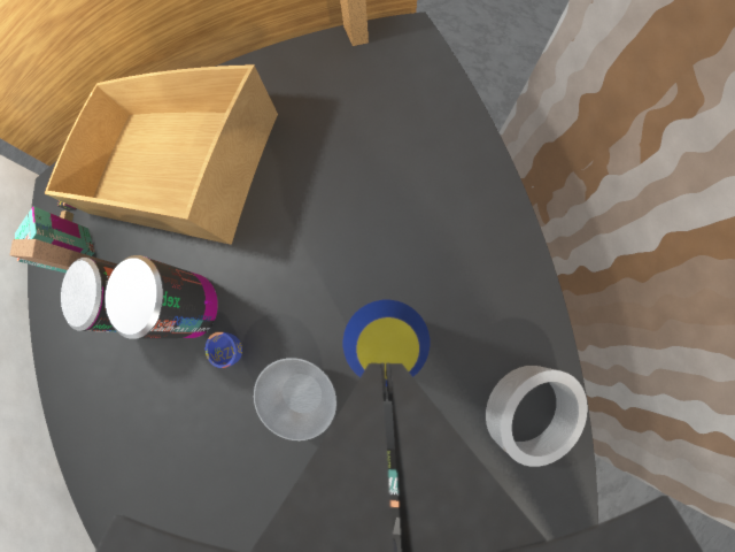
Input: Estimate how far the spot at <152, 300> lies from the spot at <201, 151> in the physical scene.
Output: 23.0 cm
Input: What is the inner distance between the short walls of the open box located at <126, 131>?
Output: 27.5 cm
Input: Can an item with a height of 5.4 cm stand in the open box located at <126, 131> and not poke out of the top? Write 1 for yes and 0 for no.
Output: 1
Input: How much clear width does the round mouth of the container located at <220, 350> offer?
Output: 3.2 cm
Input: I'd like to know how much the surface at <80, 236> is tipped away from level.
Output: 90°
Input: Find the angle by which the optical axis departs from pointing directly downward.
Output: 9°
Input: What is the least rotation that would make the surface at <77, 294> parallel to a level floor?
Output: 0°
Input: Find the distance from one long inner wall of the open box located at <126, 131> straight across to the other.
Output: 16.7 cm
